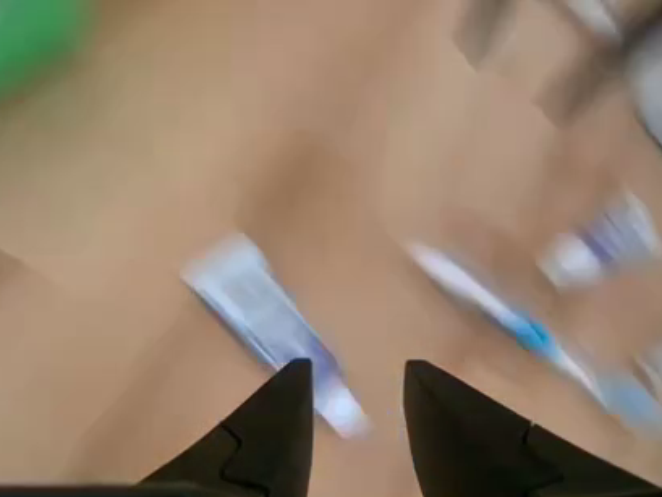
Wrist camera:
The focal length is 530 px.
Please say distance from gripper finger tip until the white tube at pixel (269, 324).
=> 13.0 centimetres.
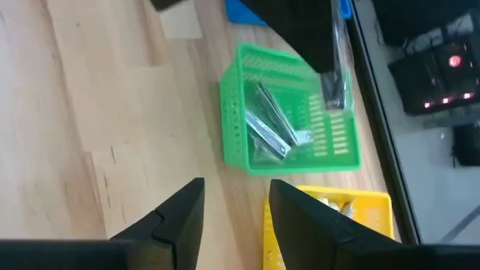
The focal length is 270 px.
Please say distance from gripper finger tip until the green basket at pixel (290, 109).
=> 22.8 centimetres.
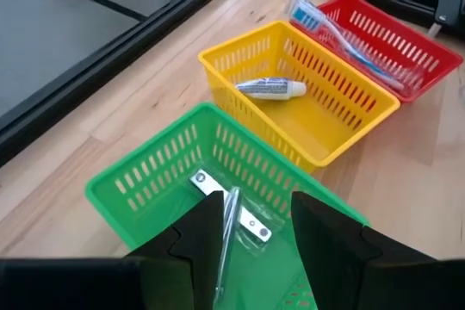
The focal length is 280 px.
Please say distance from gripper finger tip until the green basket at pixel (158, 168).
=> 12.5 centimetres.
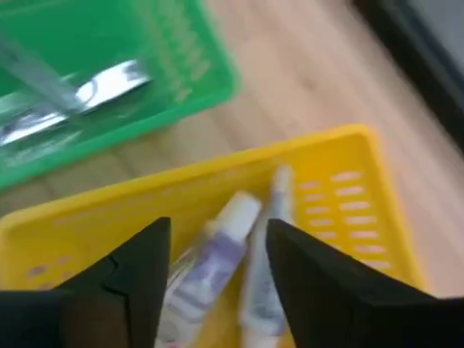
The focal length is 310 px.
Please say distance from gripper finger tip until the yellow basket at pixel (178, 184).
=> 2.4 centimetres.
